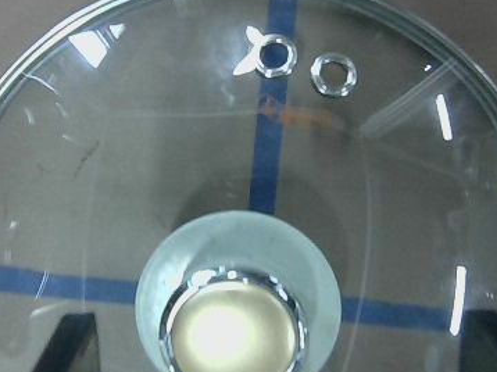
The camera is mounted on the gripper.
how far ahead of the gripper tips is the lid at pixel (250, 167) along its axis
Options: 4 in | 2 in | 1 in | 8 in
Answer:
4 in
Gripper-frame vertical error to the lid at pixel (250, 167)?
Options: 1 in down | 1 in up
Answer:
1 in up
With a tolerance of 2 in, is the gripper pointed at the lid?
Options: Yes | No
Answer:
Yes
